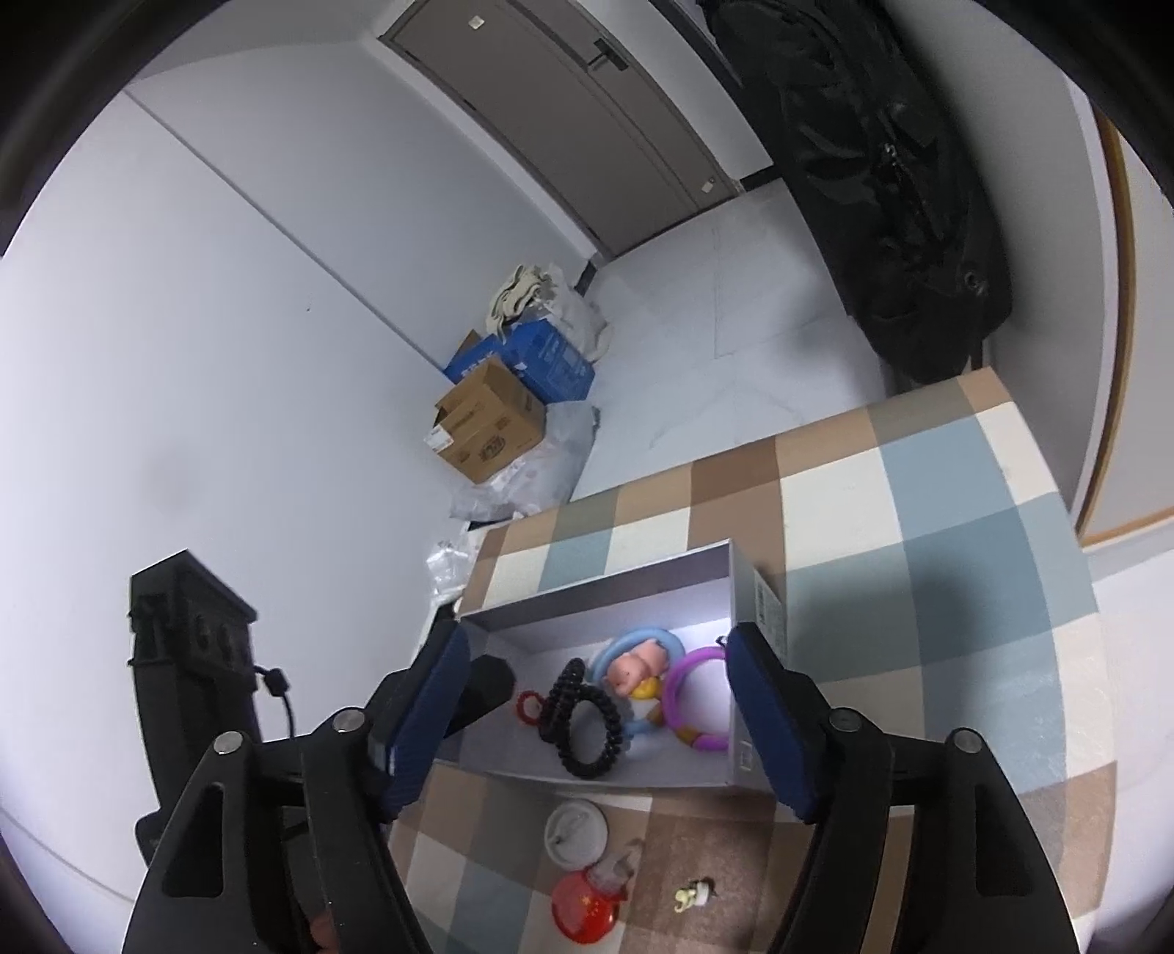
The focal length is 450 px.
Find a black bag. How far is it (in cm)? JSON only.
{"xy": [907, 293], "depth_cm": 28.2}
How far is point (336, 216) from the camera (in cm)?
105.4
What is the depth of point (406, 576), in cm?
109.1
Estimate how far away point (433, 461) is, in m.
1.230
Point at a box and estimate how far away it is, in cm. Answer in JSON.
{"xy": [486, 422], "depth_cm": 111.5}
